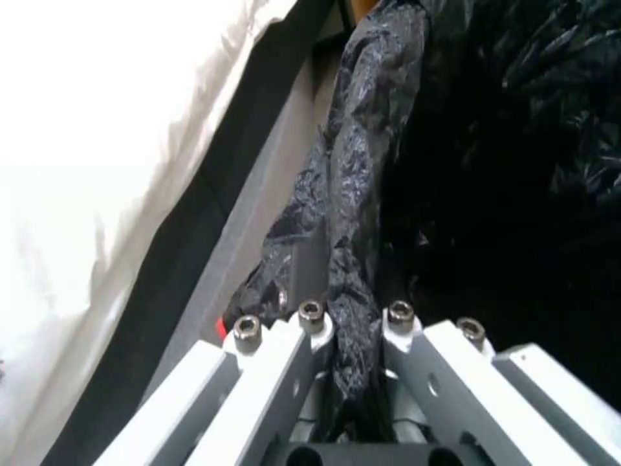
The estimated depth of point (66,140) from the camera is 27 cm.
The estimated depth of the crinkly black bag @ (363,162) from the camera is 11 cm.
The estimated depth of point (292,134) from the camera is 72 cm.
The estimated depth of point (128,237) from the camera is 32 cm.
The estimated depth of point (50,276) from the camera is 25 cm.
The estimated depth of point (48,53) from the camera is 27 cm.
